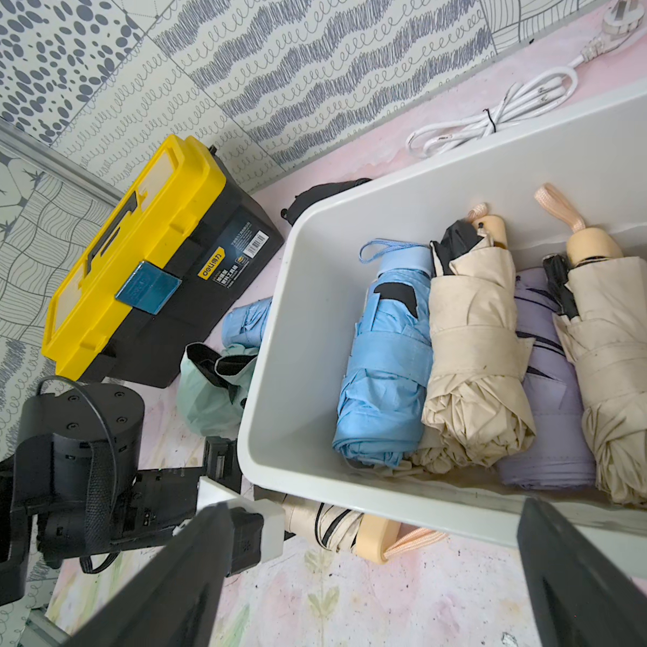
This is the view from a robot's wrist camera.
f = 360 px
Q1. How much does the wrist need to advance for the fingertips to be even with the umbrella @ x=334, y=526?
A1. Approximately 14.1cm.

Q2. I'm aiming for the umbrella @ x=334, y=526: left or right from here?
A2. Left.

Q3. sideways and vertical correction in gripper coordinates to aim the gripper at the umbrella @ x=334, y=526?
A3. 3.3cm left, then 20.2cm down.

